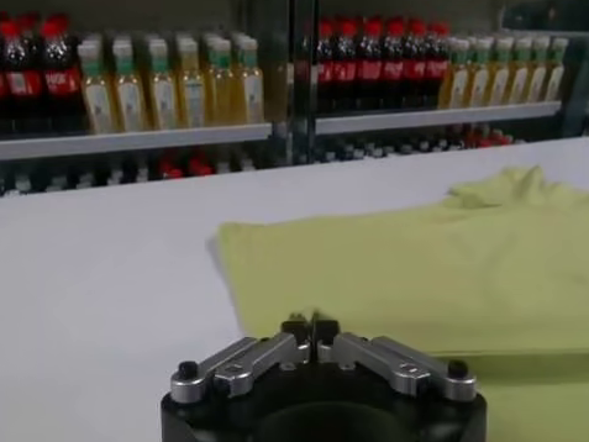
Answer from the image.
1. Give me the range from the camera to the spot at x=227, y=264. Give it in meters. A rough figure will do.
I'd estimate 0.35m.
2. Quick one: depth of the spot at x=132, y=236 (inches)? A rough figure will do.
Approximately 15in.
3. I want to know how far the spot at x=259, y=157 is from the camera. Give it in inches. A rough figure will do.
That's 48in.
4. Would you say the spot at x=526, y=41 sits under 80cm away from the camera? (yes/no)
No
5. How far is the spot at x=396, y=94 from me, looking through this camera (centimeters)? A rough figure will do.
Depth: 117cm.
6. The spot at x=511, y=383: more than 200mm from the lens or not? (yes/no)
Yes
